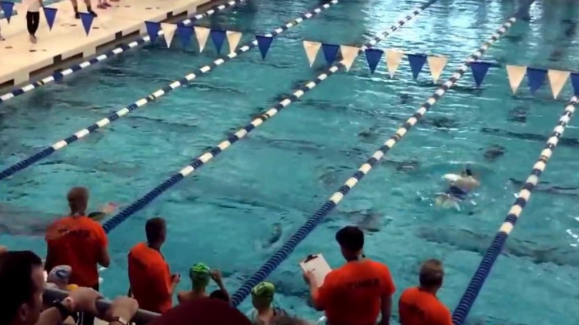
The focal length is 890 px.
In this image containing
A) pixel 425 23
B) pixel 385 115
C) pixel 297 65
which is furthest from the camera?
pixel 425 23

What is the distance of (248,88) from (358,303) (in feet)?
21.0

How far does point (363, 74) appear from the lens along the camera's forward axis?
36.4 feet

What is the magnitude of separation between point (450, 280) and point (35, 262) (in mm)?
4651

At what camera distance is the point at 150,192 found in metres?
7.49

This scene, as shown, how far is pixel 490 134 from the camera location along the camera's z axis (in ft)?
29.9

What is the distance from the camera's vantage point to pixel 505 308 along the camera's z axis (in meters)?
6.08

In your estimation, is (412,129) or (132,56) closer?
(412,129)

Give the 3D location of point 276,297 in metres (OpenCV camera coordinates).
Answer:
(-0.09, 0.92, 6.07)

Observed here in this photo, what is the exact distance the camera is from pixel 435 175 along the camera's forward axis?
807 cm

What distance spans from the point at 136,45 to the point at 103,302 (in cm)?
962

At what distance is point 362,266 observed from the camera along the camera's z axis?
420 centimetres

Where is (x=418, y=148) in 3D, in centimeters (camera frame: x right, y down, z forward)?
(126, -14, 870)

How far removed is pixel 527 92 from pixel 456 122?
1535mm

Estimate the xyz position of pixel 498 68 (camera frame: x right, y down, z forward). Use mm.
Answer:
(2687, -1217, 11473)

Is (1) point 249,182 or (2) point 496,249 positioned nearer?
(2) point 496,249

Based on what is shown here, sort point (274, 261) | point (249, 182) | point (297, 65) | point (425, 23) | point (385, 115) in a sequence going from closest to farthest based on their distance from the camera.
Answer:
point (274, 261), point (249, 182), point (385, 115), point (297, 65), point (425, 23)

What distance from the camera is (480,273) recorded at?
20.5 feet

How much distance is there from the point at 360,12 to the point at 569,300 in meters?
8.89

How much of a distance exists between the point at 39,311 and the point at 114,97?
26.2 ft

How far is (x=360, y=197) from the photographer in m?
7.62

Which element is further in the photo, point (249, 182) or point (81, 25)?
point (81, 25)

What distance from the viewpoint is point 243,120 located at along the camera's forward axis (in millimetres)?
9317
